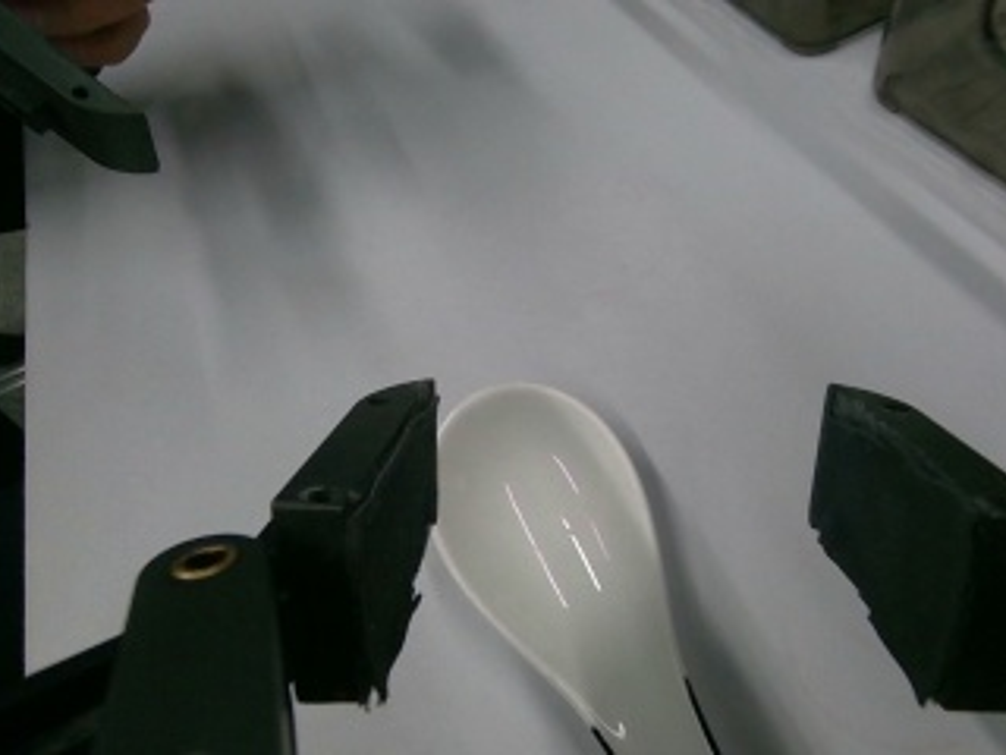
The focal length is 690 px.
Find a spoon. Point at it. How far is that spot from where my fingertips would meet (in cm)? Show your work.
Where the fingertips would meet: pixel (613, 417), depth ≈ 11.2 cm
Spoon: pixel (542, 533), depth ≈ 14.5 cm
Forward = object depth - fingertip depth = 14.5 - 11.2 = 3.3 cm
Right of the fingertips ≈ -1.2 cm
Down from the fingertips ≈ 2.7 cm
Straight-line distance = √(forward² + right² + down²) = √(3.3² + (-1.2)² + 2.7²) = 4.4 cm
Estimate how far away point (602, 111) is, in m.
0.226
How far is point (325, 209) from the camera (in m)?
0.226
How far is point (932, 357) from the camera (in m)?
0.155
